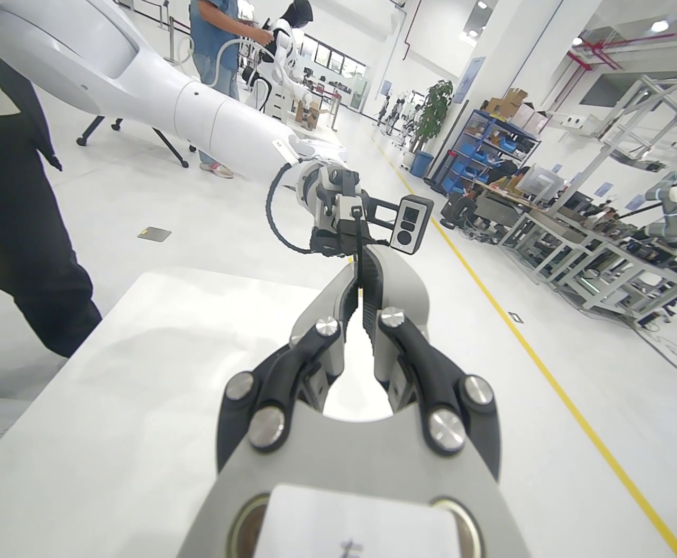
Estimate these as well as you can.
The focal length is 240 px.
[request] How far into the scene is the spot at pixel [300, 275], counting from the camera?
A. 1.63 metres
B. 0.97 metres
[reply] A
[request] How far into the scene is the spot at pixel [450, 153], counting from the camera?
A. 7.34 metres
B. 1.86 metres
C. 2.94 metres
D. 4.65 metres
[reply] D
[request] How far into the scene is the spot at pixel [498, 131], counting from the camera?
A. 8.29 metres
B. 4.21 metres
[reply] B
